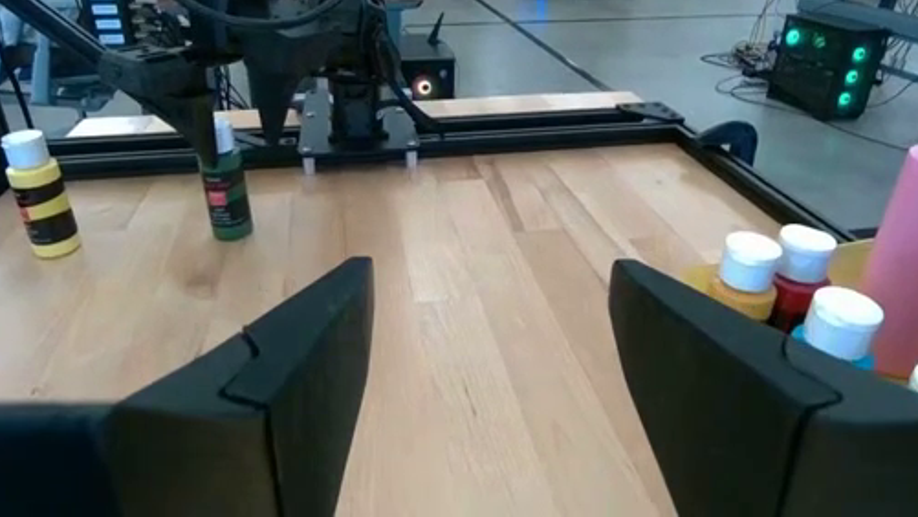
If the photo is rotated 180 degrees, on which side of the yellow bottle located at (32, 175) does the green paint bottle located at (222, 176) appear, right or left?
left
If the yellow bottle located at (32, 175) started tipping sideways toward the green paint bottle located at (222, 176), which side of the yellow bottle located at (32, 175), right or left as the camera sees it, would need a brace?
right
